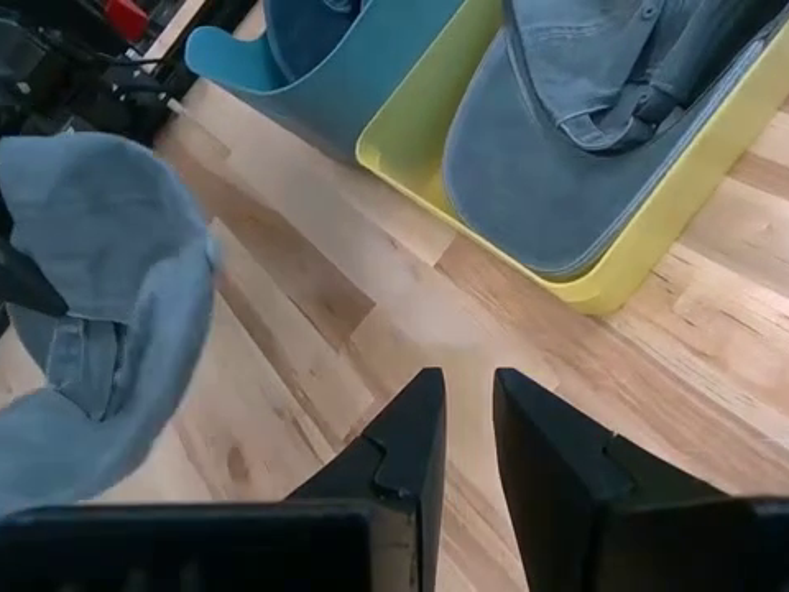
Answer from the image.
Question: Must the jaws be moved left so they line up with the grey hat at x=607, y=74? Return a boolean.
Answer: False

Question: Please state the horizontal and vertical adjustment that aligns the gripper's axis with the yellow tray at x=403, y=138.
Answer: Left: 2.6 centimeters; up: 3.1 centimeters.

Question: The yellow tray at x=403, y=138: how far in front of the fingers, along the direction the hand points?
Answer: 27.8 centimeters.

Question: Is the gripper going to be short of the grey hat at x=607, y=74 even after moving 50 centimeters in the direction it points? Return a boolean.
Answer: False

